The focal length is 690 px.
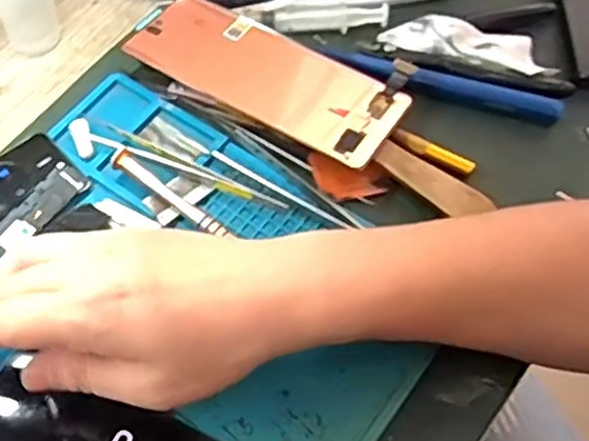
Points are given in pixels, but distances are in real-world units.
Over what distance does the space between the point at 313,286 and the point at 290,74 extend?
6.97 inches

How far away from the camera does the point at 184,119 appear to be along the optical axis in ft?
1.363

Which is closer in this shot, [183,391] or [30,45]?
[183,391]

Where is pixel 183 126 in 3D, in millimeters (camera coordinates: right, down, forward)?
(-67, -55, 414)

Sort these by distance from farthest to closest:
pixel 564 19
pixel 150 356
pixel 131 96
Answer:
pixel 564 19, pixel 131 96, pixel 150 356

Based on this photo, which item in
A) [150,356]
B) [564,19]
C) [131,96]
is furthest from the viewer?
[564,19]

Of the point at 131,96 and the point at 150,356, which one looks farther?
the point at 131,96

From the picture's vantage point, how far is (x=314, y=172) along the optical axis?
0.405 metres

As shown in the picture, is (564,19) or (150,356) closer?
(150,356)

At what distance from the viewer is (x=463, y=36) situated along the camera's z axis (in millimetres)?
458

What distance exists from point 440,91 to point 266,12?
0.119 meters

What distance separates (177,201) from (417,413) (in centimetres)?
16.3

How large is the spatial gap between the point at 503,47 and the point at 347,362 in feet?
0.748

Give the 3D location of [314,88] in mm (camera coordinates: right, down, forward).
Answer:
(9, -76, 426)

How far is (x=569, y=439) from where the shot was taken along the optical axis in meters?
0.596

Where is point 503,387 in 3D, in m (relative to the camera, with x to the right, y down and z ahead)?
(0.096, 0.081, 0.346)

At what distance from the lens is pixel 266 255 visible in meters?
0.300

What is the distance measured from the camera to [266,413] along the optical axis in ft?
1.071

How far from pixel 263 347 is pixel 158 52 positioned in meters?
0.215

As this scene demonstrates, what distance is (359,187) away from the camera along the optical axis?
401 millimetres

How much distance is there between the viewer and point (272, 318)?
28.1cm

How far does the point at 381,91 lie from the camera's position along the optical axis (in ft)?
1.397

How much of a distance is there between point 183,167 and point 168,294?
0.443 feet
